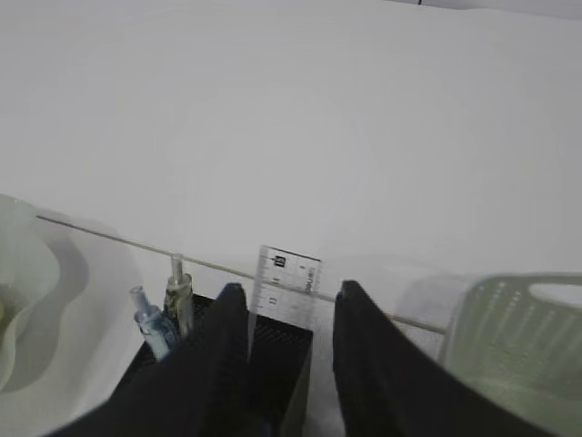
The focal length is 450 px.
the ruler at x=287, y=284 approach depth from fingertips: 6.7 centimetres
the holder at x=282, y=363 approach depth from fingertips: 5.1 centimetres
required vertical gripper shift to the holder at x=282, y=363, wrist frame: 7.4 centimetres down
